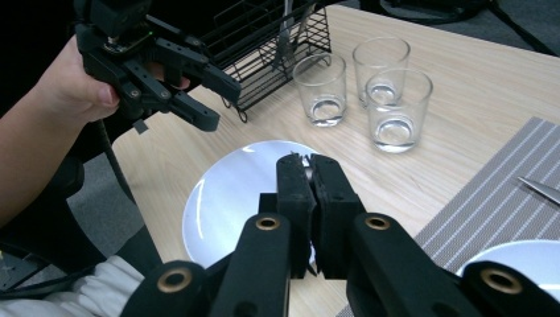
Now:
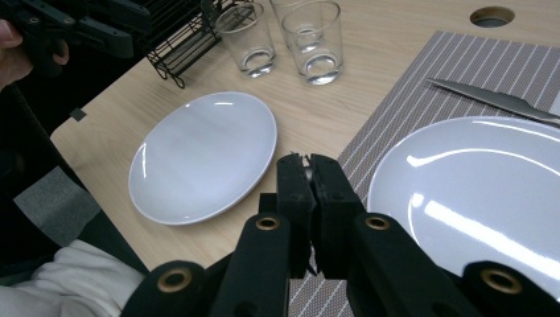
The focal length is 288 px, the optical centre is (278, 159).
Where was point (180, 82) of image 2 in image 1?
[243, 116]
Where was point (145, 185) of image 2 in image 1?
[198, 227]
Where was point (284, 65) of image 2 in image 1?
[354, 120]
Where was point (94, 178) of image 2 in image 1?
[147, 201]
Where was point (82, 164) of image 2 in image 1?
[138, 183]
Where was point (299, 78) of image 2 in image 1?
[368, 139]
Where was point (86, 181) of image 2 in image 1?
[140, 204]
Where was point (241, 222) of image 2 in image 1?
[290, 295]
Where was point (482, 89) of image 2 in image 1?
out of view
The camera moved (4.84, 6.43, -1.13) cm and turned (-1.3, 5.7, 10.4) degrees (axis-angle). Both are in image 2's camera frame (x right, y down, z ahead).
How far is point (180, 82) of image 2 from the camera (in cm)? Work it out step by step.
Same point in image 1: (243, 116)
Lens distortion: small
Without the rotation = (243, 116) rotated by (1.3, -5.7, -10.4) degrees = (205, 118)
Disparity in y = 118 - 82 = 36 px
Pixels from centre = 118 - 159 = -41 px
Depth = (focal length · move down - pixels from centre · move ahead) / disparity = (288 · 6.43 - (-41) · (-1.13)) / 36 = (1851.84 - 46.33) / 36 = 1805.51 / 36 = 50.2 cm
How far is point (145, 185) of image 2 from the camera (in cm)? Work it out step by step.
Same point in image 1: (198, 227)
Lens distortion: small
Without the rotation = (198, 227) rotated by (1.3, -5.7, -10.4) degrees = (180, 238)
Disparity in y = 238 - 185 = 53 px
Pixels from centre = 238 - 159 = 79 px
Depth = (focal length · move down - pixels from centre · move ahead) / disparity = (288 · 6.43 - 79 · (-1.13)) / 53 = (1851.84 - (-89.27)) / 53 = 1941.11 / 53 = 36.6 cm
